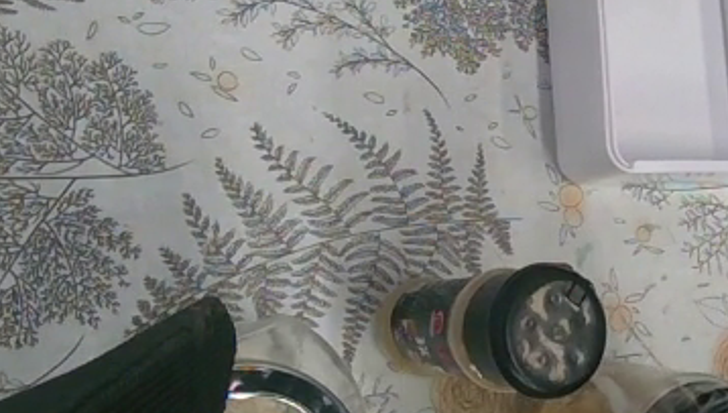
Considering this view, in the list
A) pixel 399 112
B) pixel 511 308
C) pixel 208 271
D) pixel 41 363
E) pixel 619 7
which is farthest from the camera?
pixel 619 7

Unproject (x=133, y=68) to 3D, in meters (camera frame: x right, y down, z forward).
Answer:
(-0.081, -0.050, 0.333)

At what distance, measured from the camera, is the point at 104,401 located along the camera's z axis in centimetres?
10.5

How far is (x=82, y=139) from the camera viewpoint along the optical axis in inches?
12.80

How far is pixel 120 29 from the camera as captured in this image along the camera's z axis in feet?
1.093

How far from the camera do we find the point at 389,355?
0.350 metres

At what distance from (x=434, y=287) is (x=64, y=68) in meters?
0.151

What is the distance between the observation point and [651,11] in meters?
0.409

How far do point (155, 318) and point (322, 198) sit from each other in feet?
0.248

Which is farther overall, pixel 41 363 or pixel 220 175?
pixel 220 175

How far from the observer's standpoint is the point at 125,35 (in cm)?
33.4

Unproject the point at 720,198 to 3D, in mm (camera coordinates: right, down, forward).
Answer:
(178, -4, 415)

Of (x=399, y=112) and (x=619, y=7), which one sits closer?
(x=399, y=112)

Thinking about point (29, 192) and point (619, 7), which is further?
point (619, 7)

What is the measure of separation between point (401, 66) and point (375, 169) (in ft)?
0.151

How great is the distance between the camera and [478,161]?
37.3 cm

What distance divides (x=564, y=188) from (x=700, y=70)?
10.1 centimetres

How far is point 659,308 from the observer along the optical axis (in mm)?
395

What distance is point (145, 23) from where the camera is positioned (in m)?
0.336

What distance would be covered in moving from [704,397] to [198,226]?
18.9 cm

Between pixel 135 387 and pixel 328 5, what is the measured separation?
0.879 ft

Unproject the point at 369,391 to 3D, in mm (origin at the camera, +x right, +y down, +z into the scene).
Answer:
(3, 72, 347)

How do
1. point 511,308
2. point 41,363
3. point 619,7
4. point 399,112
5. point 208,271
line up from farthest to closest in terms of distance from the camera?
1. point 619,7
2. point 399,112
3. point 208,271
4. point 41,363
5. point 511,308
